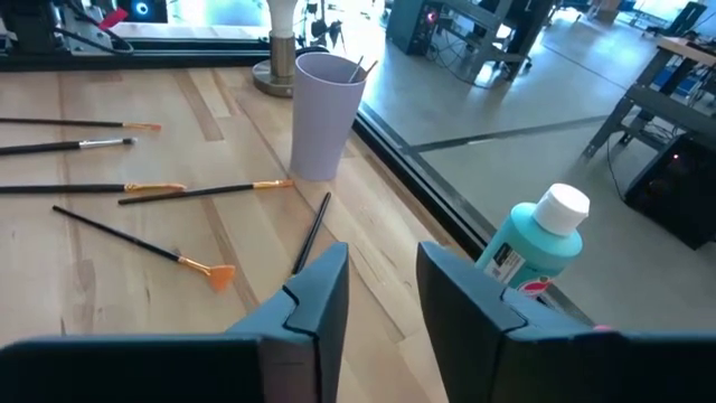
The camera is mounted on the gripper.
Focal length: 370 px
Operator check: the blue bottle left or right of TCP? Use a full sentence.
The blue bottle lies to the gripper's right.
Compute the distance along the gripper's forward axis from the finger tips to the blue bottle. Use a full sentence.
The along-axis distance from the fingertips to the blue bottle works out to 111 mm.
